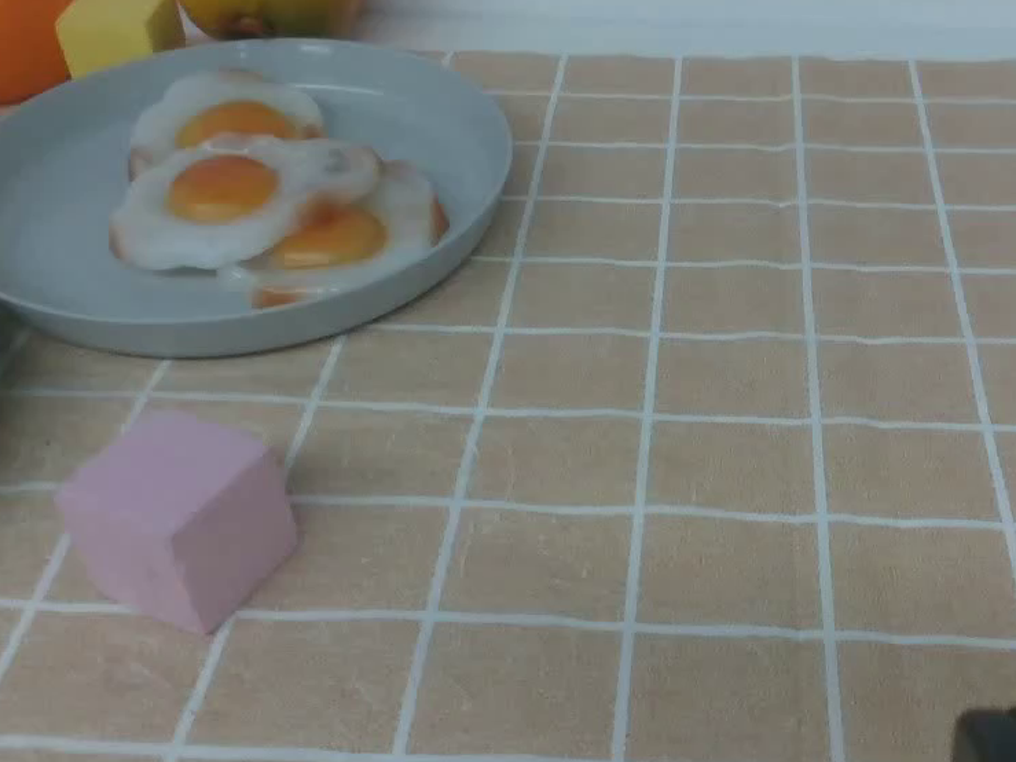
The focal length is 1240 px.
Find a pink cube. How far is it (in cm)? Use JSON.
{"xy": [171, 504], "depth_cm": 27.9}
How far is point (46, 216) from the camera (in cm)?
42.5
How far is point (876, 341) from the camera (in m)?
0.378
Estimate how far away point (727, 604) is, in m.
0.301
